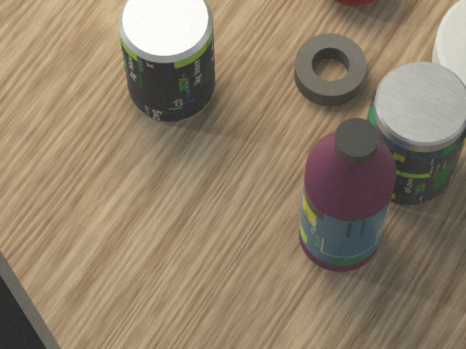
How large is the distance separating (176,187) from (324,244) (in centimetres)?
14.5

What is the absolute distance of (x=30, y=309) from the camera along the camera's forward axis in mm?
955

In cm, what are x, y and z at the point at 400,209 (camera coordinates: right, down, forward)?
(13.6, 2.9, 108.9)

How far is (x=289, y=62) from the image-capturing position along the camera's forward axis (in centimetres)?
114.6

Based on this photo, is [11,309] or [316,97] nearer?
[11,309]

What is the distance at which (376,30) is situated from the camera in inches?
45.65

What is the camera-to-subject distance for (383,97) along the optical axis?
3.299 feet

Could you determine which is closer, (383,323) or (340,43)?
(383,323)

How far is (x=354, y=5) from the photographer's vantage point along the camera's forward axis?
114.2 cm

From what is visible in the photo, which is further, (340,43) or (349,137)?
(340,43)

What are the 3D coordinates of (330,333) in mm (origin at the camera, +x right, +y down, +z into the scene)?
(76, 124, 1045)

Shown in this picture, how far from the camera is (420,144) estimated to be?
3.250 ft

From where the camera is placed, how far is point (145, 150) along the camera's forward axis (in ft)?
3.648

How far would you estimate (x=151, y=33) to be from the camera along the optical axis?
1.032 m

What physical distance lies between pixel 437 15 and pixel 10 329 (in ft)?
1.539

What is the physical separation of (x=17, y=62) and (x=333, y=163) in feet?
1.120

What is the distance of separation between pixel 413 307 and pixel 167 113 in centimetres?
25.5
